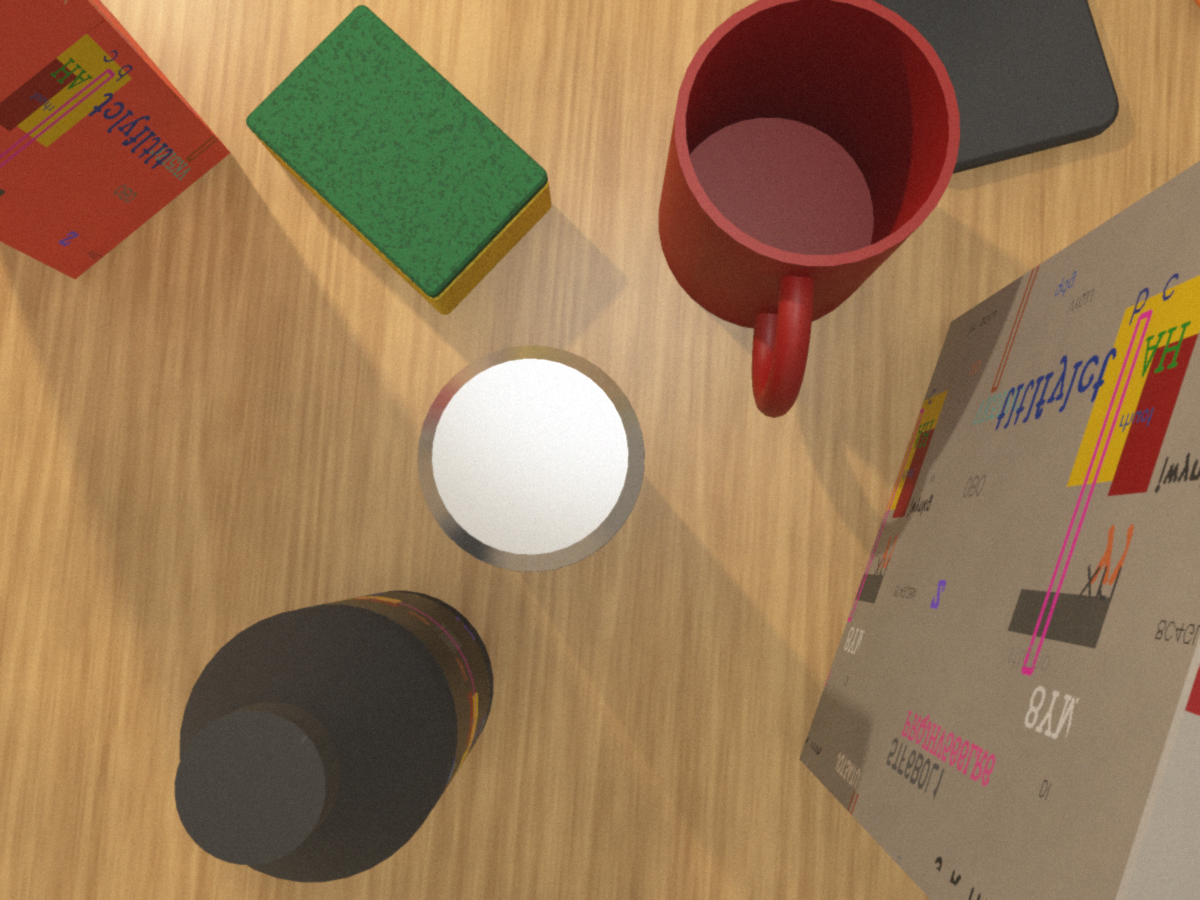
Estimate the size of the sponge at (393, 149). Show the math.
Physical span ≈ 9.1 cm
Opposite edges: (301, 63), (506, 254)
Apparent span = √((506 - 301)² + (254 - 63)²) = 280 px
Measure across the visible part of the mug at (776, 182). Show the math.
Physical span ≈ 11.3 cm
Opposite edges: (693, 299), (897, 15)
Apparent span = √((897 - 693)² + (299 - 15)²) = 350 px
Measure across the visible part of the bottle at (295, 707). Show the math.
Physical span ≈ 6.4 cm
Opposite edges: (214, 655), (438, 799)
Apparent span = √((438 - 214)² + (799 - 655)²) = 266 px
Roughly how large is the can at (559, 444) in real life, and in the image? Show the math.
Physical span ≈ 5.2 cm
Opposite edges: (430, 509), (632, 408)
Apparent span = √((632 - 430)² + (509 - 408)²) = 226 px
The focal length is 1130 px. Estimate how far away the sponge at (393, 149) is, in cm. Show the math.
Depth = focal length · physical span / apparent span = 1130 · 9.1 / 280 = 36.7 cm
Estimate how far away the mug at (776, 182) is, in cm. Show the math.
Depth = focal length · physical span / apparent span = 1130 · 11.3 / 350 = 36.5 cm
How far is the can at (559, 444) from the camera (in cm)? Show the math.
Depth = focal length · physical span / apparent span = 1130 · 5.2 / 226 = 26.0 cm
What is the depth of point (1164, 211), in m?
0.241
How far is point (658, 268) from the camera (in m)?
0.399
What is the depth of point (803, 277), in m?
0.320
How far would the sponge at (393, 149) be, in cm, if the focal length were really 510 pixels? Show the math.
Depth = focal length · physical span / apparent span = 510 · 9.1 / 280 = 16.6 cm
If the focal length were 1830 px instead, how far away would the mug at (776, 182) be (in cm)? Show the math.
Depth = focal length · physical span / apparent span = 1830 · 11.3 / 350 = 59.1 cm
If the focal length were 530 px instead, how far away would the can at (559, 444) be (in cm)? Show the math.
Depth = focal length · physical span / apparent span = 530 · 5.2 / 226 = 12.2 cm
